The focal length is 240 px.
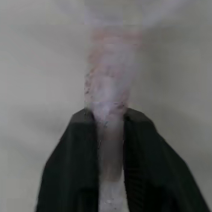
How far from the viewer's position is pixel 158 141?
7.3cm

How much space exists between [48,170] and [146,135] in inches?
1.20

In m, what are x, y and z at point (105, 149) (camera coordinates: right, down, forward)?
(0.000, 0.015, 0.085)

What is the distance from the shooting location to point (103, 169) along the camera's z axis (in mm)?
90

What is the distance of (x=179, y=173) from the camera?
68 millimetres

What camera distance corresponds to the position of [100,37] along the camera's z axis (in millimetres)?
85

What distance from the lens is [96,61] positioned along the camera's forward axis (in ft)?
0.284

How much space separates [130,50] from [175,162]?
4.3 centimetres

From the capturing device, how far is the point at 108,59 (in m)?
0.086

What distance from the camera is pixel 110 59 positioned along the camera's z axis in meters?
0.086

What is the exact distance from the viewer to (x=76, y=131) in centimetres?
7.1

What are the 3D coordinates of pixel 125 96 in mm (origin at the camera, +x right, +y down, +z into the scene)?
(7, -3, 88)

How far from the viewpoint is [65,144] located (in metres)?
0.069

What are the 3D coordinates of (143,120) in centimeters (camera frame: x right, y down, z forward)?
(1.2, 0.5, 7.8)

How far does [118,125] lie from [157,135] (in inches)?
0.55
